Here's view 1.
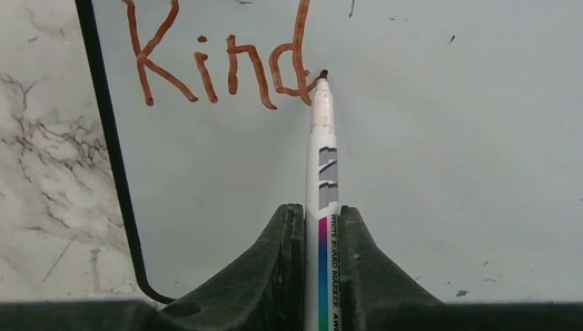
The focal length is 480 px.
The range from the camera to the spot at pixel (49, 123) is 0.34 metres.
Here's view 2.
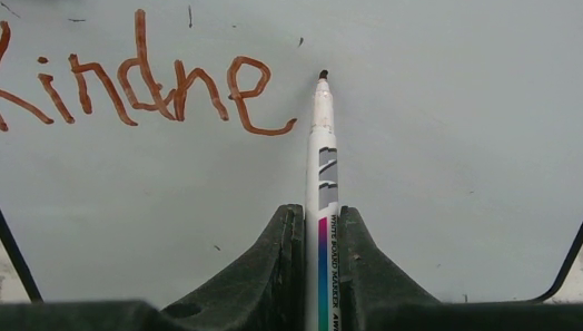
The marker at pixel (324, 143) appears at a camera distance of 0.16 metres.
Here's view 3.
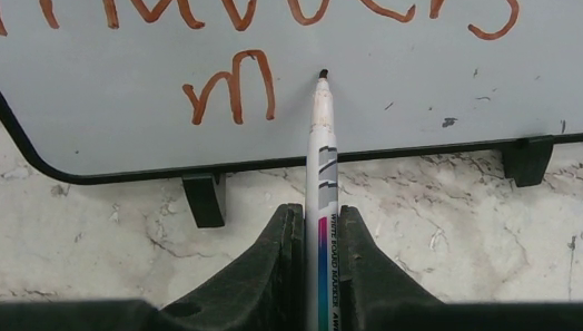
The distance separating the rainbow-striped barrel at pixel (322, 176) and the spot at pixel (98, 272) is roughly 0.15 metres.
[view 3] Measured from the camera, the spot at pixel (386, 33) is 0.18 metres away.
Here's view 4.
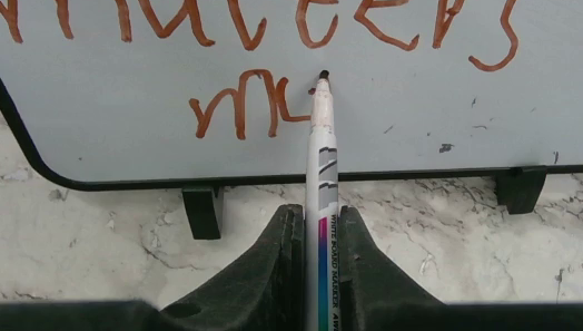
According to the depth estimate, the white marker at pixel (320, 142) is 0.16 metres from the camera.
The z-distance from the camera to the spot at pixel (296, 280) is 0.09 metres.
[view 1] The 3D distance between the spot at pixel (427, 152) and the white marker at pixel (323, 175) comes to 0.08 metres.
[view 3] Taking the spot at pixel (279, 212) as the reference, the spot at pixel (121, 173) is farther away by 0.09 metres.
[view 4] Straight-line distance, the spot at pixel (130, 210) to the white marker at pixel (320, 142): 0.13 metres.
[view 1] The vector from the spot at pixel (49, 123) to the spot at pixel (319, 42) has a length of 0.23 metres.
